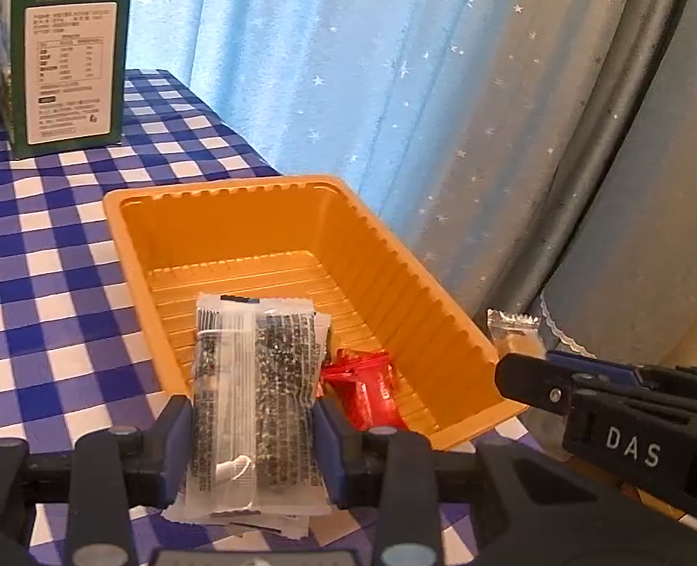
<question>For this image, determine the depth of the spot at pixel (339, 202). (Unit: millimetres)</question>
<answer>463 mm</answer>
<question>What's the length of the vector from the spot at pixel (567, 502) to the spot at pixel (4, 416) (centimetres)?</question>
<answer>31.7 cm</answer>
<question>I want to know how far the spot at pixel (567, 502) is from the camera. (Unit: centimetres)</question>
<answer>8.0 cm</answer>
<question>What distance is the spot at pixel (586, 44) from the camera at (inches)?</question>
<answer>38.3 in</answer>
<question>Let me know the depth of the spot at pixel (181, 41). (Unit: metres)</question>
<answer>0.772 m</answer>
